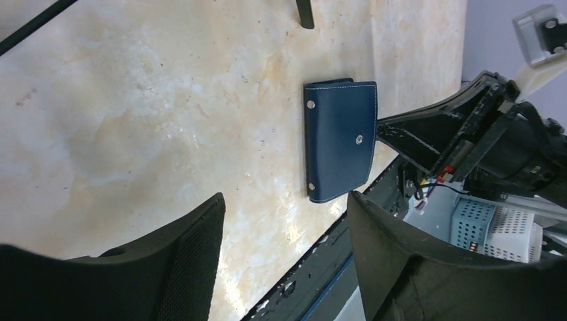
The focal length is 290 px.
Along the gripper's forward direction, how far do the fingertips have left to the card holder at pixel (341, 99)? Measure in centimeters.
12.0 centimetres
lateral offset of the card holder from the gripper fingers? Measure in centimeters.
right: 4.6 centimetres
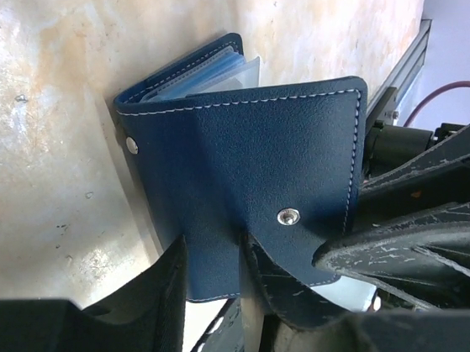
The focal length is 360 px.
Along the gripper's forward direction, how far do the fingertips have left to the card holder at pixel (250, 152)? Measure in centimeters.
1.0 centimetres
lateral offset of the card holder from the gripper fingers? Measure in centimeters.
right: 1.2 centimetres
